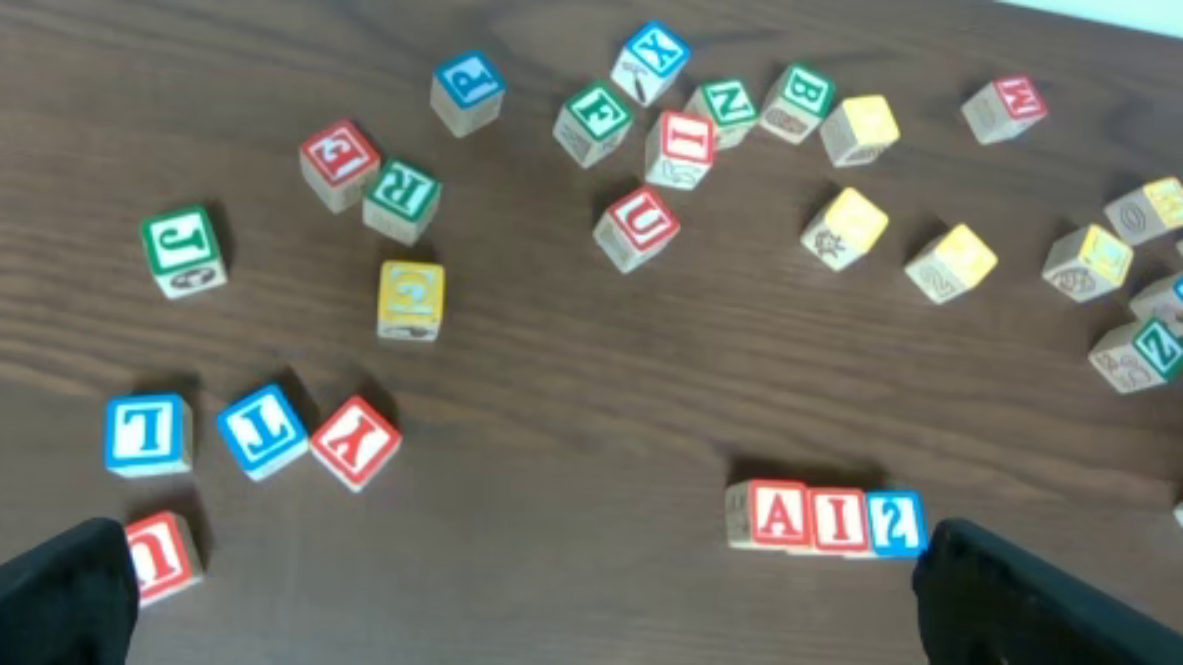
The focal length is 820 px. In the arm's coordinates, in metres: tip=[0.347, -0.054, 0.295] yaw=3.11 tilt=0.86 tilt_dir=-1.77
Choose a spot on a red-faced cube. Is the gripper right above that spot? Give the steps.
Red-faced cube: pixel (353, 441)
Spot straight below the gripper: (385, 600)
Gap right in the image ≈ -0.020 m
Gap up in the image ≈ 0.065 m
Image right, in the arm's axes = (cos(yaw), sin(yaw)) = (cos(3.11), sin(3.11)) = (-1.000, 0.032)
Image up, in the arm's axes = (-sin(yaw), cos(yaw)) = (-0.032, -1.000)
Move = gap right × image right + gap up × image up = -0.020 × (-1.000, 0.032) + 0.065 × (-0.032, -1.000) = (0.018, -0.066) m
Target = tip + move = (0.347, -0.054) + (0.018, -0.066) = (0.365, -0.120) m
Length of the move = √(0.018² + (-0.066)²) = 0.068 m
Lined up (within 0.02 m)? 0.068 ≥ 0.02, so no
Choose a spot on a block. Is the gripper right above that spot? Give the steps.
Block: pixel (176, 233)
Spot straight below the gripper: (385, 600)
Gap right in the image ≈ -0.111 m
Gap up in the image ≈ 0.159 m
Image right, in the arm's axes = (cos(yaw), sin(yaw)) = (cos(3.11), sin(3.11)) = (-1.000, 0.032)
Image up, in the arm's axes = (-sin(yaw), cos(yaw)) = (-0.032, -1.000)
Move = gap right × image right + gap up × image up = -0.111 × (-1.000, 0.032) + 0.159 × (-0.032, -1.000) = (0.106, -0.163) m
Target = tip + move = (0.347, -0.054) + (0.106, -0.163) = (0.453, -0.217) m
Length of the move = √(0.106² + (-0.163)²) = 0.194 m
Lined up (within 0.02 m)? 0.194 ≥ 0.02, so no
